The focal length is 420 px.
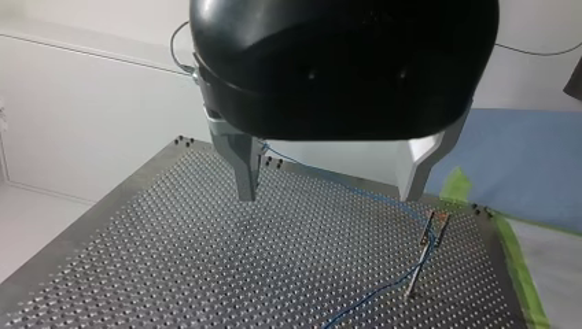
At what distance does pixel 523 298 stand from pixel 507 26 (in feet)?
3.337

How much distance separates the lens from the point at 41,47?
1561 mm

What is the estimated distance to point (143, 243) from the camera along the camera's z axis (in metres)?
0.709

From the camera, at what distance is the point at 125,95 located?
1.593m

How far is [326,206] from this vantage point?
36.17 inches

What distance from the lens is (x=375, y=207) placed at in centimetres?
95.2

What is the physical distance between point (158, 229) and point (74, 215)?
1.296 meters

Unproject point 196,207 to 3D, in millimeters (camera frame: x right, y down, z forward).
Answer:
(-197, 60, 830)

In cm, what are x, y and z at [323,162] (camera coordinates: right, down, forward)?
(10.3, -5.6, 156.2)

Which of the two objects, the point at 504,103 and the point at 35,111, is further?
the point at 35,111

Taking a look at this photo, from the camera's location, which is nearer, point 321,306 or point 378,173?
point 321,306

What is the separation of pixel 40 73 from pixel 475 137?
1.608 m

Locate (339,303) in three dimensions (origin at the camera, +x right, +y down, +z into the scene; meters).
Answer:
(0.070, 0.201, 0.665)

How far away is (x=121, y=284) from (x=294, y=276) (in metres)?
0.268

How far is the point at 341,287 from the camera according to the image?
0.698 metres

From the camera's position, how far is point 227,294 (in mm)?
641

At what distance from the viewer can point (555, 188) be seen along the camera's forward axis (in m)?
1.193

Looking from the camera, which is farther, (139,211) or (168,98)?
(168,98)

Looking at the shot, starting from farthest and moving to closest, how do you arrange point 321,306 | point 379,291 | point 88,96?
1. point 88,96
2. point 379,291
3. point 321,306

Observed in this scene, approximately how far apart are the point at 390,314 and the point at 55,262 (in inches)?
20.59

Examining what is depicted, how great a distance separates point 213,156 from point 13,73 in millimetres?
1146

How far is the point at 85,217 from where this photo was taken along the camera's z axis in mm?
744

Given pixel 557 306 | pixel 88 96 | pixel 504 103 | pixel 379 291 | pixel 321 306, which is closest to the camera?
pixel 321 306
